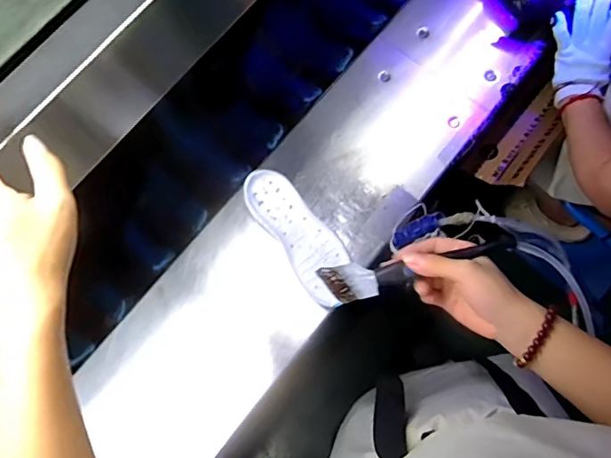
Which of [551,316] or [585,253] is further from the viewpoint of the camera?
[585,253]

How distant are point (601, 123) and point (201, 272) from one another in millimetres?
664

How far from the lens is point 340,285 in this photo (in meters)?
0.464

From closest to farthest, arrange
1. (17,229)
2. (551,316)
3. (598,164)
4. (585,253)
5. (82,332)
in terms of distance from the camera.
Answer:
(17,229) < (551,316) < (598,164) < (82,332) < (585,253)

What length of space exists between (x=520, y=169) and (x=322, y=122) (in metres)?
0.349

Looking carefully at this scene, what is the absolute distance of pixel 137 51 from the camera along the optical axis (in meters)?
0.818

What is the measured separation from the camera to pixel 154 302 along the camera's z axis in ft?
2.532

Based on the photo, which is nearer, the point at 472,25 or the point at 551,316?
the point at 551,316

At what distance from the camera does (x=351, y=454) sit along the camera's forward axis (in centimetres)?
54.9

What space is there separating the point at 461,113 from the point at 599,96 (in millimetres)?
217

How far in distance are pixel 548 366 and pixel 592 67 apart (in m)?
0.576

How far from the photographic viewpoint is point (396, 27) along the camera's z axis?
2.841 ft

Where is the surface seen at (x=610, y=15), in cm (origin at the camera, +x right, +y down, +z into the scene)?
(46.1, -32.3, 72.7)

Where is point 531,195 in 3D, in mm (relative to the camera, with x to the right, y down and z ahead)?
(537, -79, 1152)

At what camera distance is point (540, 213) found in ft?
3.781

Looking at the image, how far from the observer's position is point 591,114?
0.759 meters

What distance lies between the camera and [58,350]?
1.106 ft

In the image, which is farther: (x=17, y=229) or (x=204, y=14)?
(x=204, y=14)

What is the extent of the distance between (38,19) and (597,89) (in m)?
0.788

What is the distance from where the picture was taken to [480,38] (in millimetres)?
871

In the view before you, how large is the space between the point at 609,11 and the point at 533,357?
604 mm

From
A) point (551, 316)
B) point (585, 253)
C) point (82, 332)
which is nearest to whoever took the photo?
point (551, 316)

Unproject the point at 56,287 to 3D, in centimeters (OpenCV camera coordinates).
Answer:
(-16.3, 3.8, 33.9)
